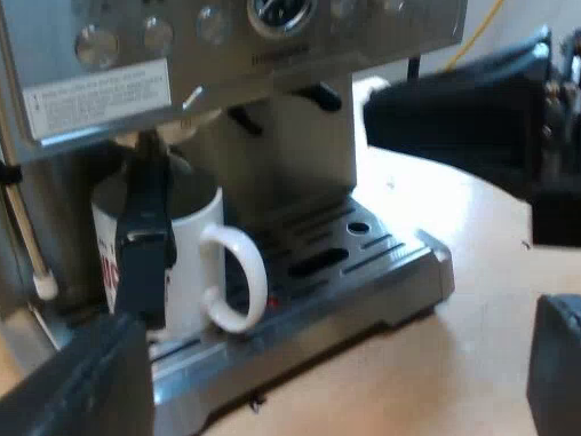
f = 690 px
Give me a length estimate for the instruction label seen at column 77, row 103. Looks like 2.7 inches.
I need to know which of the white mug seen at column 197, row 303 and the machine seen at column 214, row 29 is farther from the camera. The white mug lies farther out.
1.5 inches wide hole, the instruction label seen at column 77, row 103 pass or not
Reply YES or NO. YES
